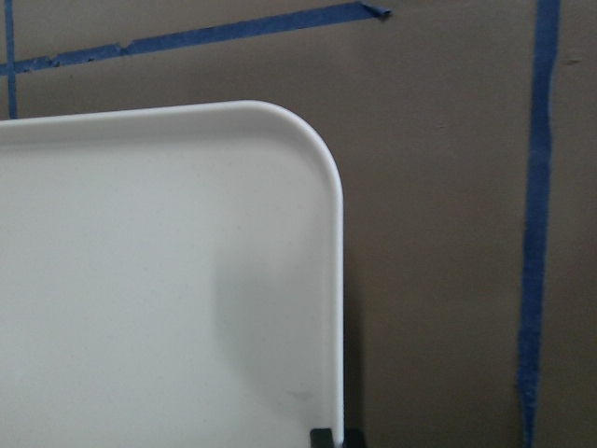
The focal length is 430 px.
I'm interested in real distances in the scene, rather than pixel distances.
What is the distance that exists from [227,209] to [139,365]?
3.35 inches

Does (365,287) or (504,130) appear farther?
(365,287)

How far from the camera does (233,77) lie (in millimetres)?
275

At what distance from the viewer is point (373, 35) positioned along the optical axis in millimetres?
236

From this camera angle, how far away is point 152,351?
19.8 centimetres

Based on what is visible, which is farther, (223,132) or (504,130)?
(504,130)

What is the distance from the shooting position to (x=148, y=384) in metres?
0.199

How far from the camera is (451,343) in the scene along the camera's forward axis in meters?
0.230

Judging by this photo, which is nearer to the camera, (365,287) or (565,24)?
(565,24)

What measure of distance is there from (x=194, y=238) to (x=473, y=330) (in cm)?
15.0

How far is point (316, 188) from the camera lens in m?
0.173

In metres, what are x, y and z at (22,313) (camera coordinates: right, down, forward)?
(-0.138, 0.045, 0.214)

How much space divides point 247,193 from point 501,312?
0.465 feet

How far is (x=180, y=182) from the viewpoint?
191 mm

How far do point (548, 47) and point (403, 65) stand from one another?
0.223ft

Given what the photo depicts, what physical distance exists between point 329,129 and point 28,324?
0.188 metres

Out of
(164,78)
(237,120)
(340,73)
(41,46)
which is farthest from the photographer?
(41,46)

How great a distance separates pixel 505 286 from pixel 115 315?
0.191m

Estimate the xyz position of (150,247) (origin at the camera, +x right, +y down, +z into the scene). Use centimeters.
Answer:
(-6.8, 1.1, 19.6)

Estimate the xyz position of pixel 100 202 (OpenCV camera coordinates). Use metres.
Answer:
(-0.093, -0.010, 0.201)

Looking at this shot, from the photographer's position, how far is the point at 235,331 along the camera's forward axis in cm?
18.7

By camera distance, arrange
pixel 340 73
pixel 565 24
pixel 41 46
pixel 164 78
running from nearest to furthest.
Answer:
pixel 565 24 → pixel 340 73 → pixel 164 78 → pixel 41 46

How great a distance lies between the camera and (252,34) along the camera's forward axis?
0.267 m
